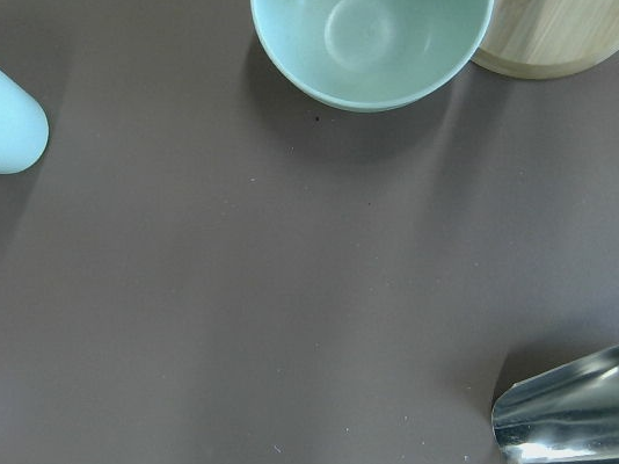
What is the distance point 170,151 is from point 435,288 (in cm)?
19.5

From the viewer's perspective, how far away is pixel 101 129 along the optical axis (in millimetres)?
364

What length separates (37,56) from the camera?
37.2 centimetres

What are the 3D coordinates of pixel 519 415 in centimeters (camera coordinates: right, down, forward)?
(12.8, 11.2, 32.3)

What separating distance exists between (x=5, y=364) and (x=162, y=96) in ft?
0.687

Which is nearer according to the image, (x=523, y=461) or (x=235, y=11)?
(x=523, y=461)

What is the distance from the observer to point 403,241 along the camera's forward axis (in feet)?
1.130

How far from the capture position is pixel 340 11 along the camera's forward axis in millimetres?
348

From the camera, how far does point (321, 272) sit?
1.137 ft

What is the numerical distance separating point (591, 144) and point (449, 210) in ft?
0.321

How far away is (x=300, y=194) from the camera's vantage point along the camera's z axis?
0.351 meters

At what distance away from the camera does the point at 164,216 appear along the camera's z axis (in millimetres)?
357

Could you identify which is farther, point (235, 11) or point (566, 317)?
point (235, 11)

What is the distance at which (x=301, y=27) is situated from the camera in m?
0.342

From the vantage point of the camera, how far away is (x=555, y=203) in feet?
1.114

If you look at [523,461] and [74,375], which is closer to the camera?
[523,461]

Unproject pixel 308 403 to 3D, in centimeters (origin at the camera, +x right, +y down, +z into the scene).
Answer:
(0.0, 11.0, 34.1)

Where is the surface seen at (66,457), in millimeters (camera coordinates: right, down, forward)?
(-161, 149, 349)

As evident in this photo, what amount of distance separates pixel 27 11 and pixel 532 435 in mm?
435

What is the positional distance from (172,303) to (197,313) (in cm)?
1.8

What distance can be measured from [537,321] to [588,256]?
2.03 inches
